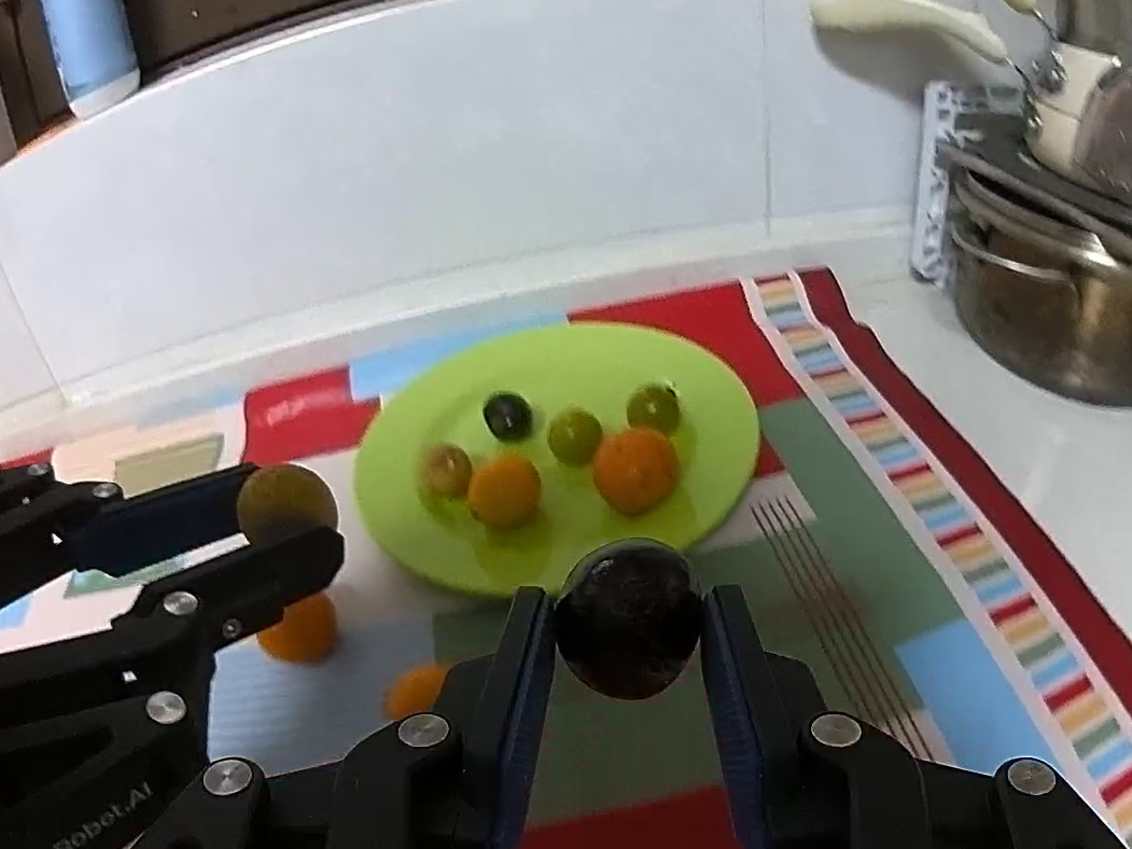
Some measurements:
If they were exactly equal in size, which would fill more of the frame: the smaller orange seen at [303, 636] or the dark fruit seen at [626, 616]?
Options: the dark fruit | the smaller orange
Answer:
the dark fruit
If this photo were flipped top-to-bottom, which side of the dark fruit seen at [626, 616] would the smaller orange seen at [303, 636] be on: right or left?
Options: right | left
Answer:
left
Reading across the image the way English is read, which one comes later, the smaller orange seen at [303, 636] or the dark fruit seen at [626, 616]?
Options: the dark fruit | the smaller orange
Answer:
the dark fruit
